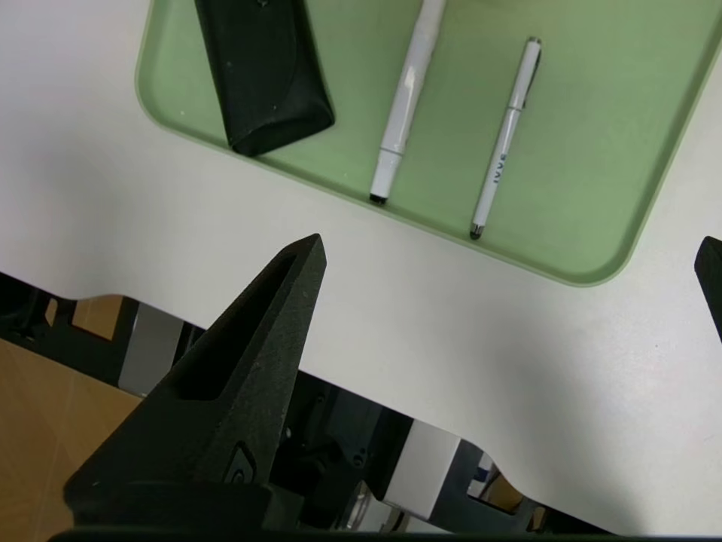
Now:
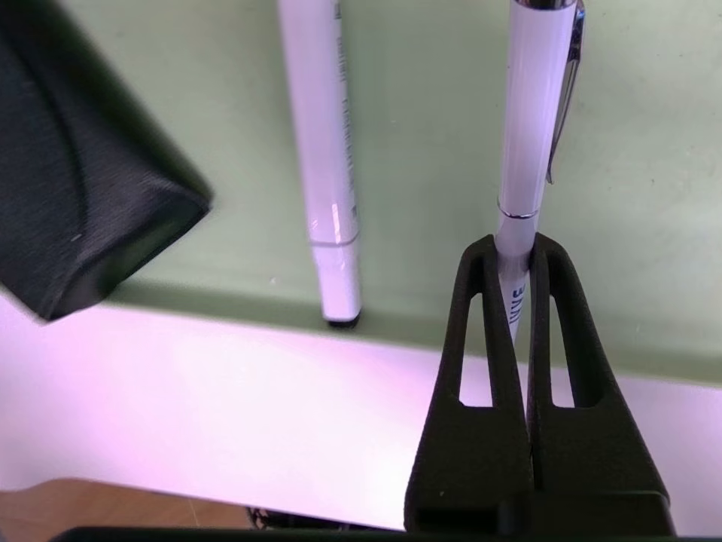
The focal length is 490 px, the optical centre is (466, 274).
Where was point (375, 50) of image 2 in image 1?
[441, 72]
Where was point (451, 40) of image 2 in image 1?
[474, 77]
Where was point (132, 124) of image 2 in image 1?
[318, 72]
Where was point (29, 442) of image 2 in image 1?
[118, 261]
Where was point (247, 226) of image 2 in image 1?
[345, 139]
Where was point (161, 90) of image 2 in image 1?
[335, 64]
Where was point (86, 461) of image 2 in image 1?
[149, 285]
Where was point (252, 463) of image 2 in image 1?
hidden
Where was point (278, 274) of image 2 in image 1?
[350, 169]
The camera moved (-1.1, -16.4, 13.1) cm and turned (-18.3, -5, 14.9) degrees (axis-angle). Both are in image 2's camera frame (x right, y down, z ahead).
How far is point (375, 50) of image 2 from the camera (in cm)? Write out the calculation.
Same point in image 1: (441, 72)
Lens distortion: small
With the camera's turn undone = (441, 72) rotated by (18.3, 5, -14.9) degrees = (398, -132)
Disparity in y = -132 - 50 = -182 px
Pixels from centre = -132 - 274 = -406 px
Depth = (focal length × move down - pixels from centre × move ahead) / disparity = (490 × (-16.4) - (-406) × 13.1) / (-182) = (-8036 - (-5318.6)) / (-182) = -2717.4 / (-182) = 14.9 cm
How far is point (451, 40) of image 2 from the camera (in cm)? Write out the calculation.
Same point in image 1: (474, 77)
Lens distortion: small
With the camera's turn undone = (474, 77) rotated by (18.3, 5, -14.9) degrees = (438, -139)
Disparity in y = -139 - 40 = -179 px
Pixels from centre = -139 - 274 = -413 px
Depth = (focal length × move down - pixels from centre × move ahead) / disparity = (490 × (-16.4) - (-413) × 13.1) / (-179) = (-8036 - (-5410.3)) / (-179) = -2625.7 / (-179) = 14.7 cm
